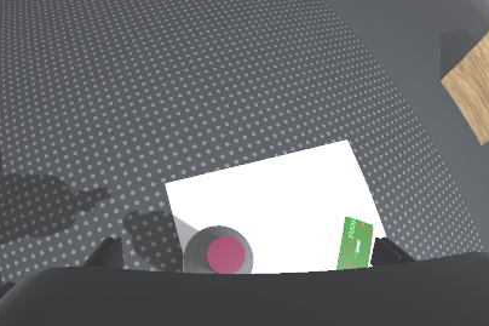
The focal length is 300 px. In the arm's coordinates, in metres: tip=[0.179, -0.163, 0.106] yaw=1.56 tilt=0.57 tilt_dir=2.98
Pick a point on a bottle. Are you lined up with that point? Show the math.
Bottle: at (219, 252)
Where the gripper would land: (216, 270)
Gap right in the image ~ 0.003 m
Gap up in the image ~ 0.014 m
Image right, in the arm's axes = (cos(yaw), sin(yaw)) = (cos(1.56), sin(1.56)) = (0.011, 1.000)
Image up, in the arm's axes = (-sin(yaw), cos(yaw)) = (-1.000, 0.011)
Move = gap right * image right + gap up * image up = 0.003 * (0.011, 1.000) + 0.014 * (-1.000, 0.011) = (-0.014, 0.003) m
New position = tip + move = (0.179, -0.163) + (-0.014, 0.003) = (0.165, -0.160) m
Distance to move = sqrt((-0.014)**2 + 0.003**2) = 0.014 m
Lined up (within 0.02 m)? 0.014 < 0.02, so yes
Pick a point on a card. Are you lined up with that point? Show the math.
Card: at (355, 244)
Where the gripper would land: (216, 270)
Gap right in the image ~ 0.224 m
Gap up in the image ~ 0.039 m
Image right, in the arm's axes = (cos(yaw), sin(yaw)) = (cos(1.56), sin(1.56)) = (0.011, 1.000)
Image up, in the arm's axes = (-sin(yaw), cos(yaw)) = (-1.000, 0.011)
Move = gap right * image right + gap up * image up = 0.224 * (0.011, 1.000) + 0.039 * (-1.000, 0.011) = (-0.037, 0.224) m
New position = tip + move = (0.179, -0.163) + (-0.037, 0.224) = (0.142, 0.061) m
Distance to move = sqrt((-0.037)**2 + 0.224**2) = 0.227 m
Lined up (within 0.02 m)? 0.227 >= 0.02, so no
